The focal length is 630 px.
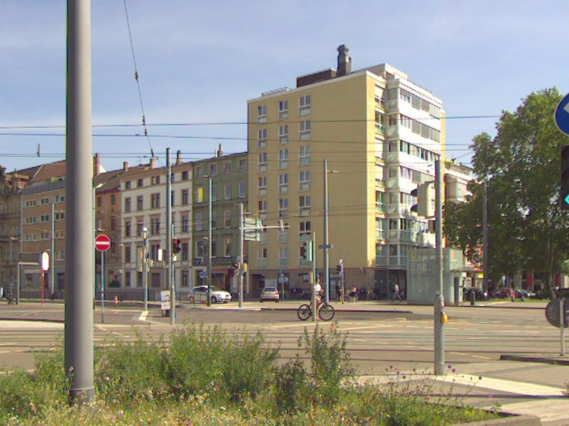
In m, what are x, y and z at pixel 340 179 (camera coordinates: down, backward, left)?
(-3.33, -69.11, -5.75)

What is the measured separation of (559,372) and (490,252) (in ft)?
188

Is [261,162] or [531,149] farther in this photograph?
[261,162]

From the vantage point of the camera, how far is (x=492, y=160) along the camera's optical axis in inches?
2856

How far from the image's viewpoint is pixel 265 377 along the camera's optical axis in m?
7.99

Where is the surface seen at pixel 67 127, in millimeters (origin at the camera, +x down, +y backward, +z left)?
(-814, -6125, 2143)

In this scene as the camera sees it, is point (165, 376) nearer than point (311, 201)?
Yes

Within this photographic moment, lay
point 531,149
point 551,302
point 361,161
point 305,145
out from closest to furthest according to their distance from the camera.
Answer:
point 551,302
point 531,149
point 361,161
point 305,145

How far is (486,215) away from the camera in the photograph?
65520 mm

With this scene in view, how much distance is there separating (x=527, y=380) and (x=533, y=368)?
5.48ft

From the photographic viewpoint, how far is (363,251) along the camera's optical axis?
66944 millimetres

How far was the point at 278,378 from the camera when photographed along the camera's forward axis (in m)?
7.60

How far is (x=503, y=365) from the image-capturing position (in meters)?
11.5

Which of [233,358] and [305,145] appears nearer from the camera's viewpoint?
[233,358]

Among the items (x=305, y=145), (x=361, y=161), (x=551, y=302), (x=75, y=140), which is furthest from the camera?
(x=305, y=145)

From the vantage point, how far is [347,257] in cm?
6779

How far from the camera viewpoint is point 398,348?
47.0 ft

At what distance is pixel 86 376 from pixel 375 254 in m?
63.3

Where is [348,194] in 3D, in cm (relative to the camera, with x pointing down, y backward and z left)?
(-184, -6840, -647)

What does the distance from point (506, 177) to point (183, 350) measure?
2424 inches

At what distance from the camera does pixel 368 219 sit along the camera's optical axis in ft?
223

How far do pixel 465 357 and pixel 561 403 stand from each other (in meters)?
4.93

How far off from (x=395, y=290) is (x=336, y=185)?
1316 cm
